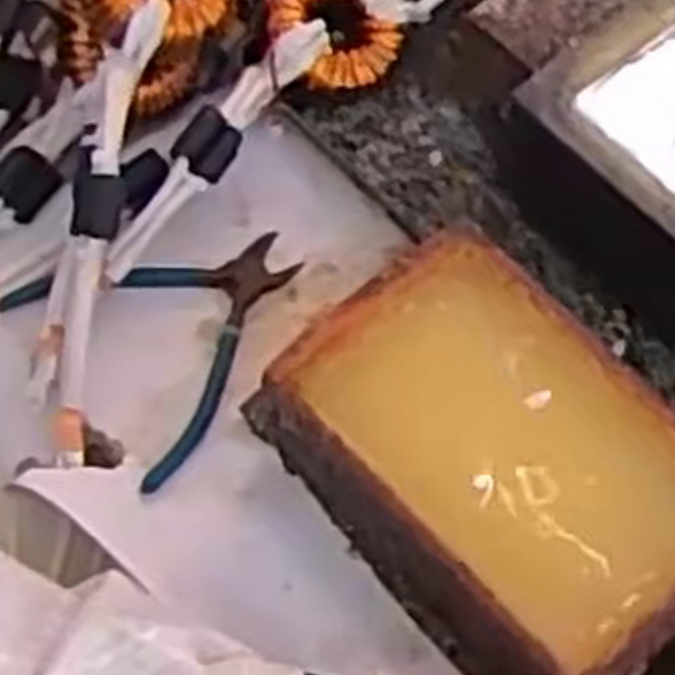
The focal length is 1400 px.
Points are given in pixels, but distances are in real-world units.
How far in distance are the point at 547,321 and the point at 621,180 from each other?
0.251 ft

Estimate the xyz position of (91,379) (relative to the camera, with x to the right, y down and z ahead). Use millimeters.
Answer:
(-122, 21, 687)

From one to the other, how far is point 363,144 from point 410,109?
0.033 meters

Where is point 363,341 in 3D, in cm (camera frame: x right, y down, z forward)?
(1.2, 0.2, 63.7)

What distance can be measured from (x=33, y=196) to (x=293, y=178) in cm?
13.8

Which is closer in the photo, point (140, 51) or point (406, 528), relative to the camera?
point (406, 528)

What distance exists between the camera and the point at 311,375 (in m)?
0.624

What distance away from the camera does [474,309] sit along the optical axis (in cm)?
65.3

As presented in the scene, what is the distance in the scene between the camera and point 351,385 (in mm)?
623

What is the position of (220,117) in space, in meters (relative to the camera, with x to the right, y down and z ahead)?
(-0.059, -0.111, 0.709)

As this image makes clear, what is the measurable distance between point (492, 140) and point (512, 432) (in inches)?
8.46

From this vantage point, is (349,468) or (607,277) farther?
(607,277)

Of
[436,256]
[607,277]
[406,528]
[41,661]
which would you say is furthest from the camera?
[607,277]

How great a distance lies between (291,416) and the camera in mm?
620

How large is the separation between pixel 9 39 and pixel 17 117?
46 millimetres

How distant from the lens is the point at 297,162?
755mm

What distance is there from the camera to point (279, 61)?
0.733 metres

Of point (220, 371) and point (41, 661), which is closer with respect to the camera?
point (41, 661)

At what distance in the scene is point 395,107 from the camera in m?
0.780

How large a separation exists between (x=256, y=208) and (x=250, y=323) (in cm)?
7.5

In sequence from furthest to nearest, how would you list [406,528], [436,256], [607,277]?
[607,277] → [436,256] → [406,528]

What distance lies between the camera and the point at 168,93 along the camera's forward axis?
76.2 cm

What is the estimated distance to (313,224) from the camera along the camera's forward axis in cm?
74.2
